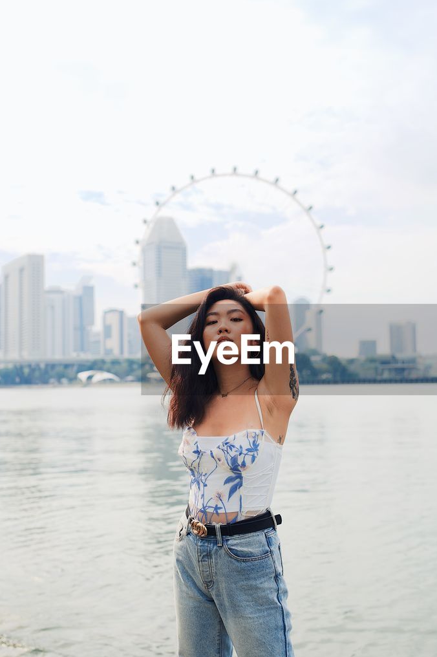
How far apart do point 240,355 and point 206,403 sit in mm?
244

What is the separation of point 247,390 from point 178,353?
37cm

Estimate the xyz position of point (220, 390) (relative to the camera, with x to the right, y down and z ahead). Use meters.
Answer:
(0.01, 0.26, 3.24)

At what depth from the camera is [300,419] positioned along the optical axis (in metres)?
48.1

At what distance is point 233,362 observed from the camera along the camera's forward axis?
3198 mm

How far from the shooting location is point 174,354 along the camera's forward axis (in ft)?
11.1

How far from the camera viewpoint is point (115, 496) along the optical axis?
17.2 m

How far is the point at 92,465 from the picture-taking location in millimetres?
23704

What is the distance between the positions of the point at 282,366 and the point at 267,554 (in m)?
0.74

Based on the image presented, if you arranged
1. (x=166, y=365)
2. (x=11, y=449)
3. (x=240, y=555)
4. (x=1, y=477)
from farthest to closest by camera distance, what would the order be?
(x=11, y=449) > (x=1, y=477) > (x=166, y=365) > (x=240, y=555)

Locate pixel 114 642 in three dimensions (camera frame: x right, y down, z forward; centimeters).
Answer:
(-99, 297, 728)

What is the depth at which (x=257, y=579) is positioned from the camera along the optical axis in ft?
9.28

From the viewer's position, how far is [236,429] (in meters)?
3.03

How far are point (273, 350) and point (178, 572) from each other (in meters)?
0.96

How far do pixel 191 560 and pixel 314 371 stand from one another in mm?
66598

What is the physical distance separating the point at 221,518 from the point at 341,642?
4.98 metres

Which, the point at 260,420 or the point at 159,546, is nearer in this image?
the point at 260,420

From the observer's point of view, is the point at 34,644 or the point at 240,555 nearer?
the point at 240,555

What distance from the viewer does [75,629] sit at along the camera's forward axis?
7.65 m

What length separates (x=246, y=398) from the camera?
3143 mm

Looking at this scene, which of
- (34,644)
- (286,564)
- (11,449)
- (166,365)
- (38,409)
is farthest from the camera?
(38,409)

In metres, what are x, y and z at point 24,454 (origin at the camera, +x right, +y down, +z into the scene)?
(-6.92, 4.48, 27.62)
